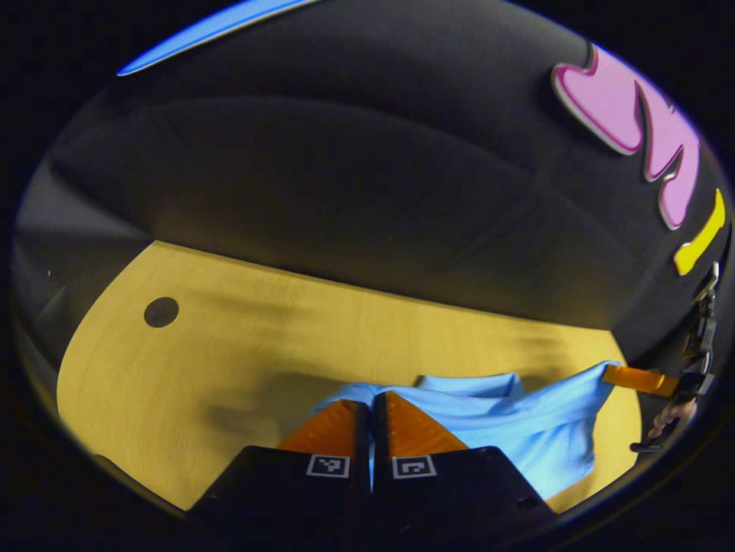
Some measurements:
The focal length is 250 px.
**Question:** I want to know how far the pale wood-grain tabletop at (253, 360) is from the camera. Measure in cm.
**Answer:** 24.1

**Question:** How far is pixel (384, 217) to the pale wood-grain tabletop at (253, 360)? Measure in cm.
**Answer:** 22.1

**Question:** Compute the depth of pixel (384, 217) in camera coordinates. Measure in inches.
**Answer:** 8.9

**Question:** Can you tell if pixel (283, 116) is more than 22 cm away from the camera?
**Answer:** No.

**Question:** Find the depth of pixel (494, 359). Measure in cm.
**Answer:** 30.3

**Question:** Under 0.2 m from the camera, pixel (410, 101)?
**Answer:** Yes.

